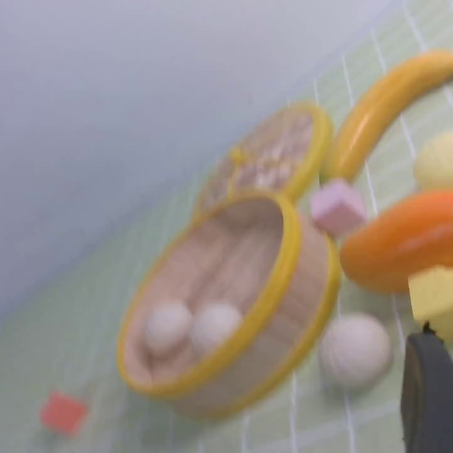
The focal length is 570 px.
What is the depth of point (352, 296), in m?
0.443
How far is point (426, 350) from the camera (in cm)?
11.0
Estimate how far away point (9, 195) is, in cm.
91.6
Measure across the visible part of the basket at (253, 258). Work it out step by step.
Physical size ≈ 19.1 cm
Edge pixels: (152, 396), (308, 220)
Size in the image = sqrt((308 - 152)^2 + (396 - 220)^2) = 235 px
